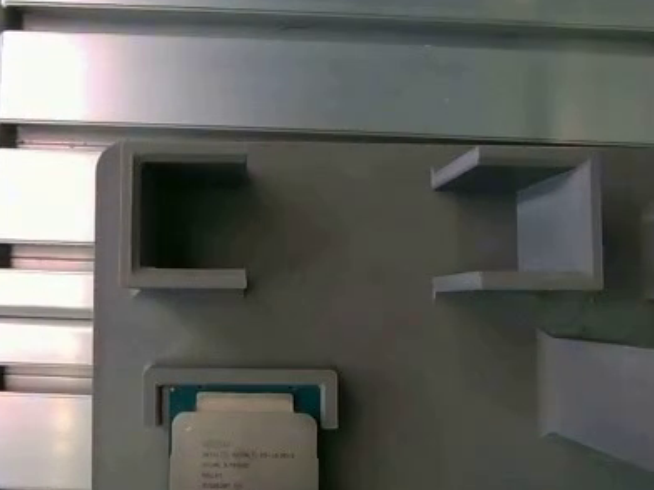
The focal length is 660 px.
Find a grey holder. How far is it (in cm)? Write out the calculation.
Pixel: (556, 184)
Edges: (516, 148), (517, 290)
Size in the image = sqrt((517 - 516)**2 + (290 - 148)**2) = 142 px
Real size ~ 3.8 cm
Distance from the camera = focal length * real size / size in the image = 660 * 3.8 / 142 = 17.7 cm
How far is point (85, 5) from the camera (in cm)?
21.9
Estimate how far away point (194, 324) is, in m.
0.21
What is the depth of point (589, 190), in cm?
17.1
